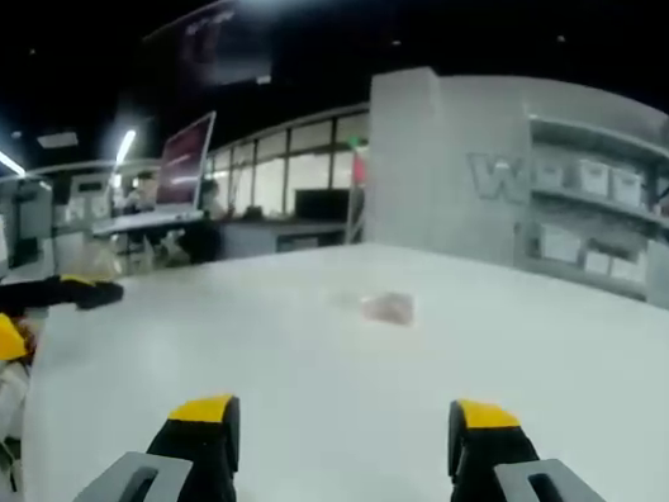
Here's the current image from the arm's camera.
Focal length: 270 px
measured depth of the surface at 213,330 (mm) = 300
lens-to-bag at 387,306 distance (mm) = 373
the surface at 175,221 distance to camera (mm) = 501
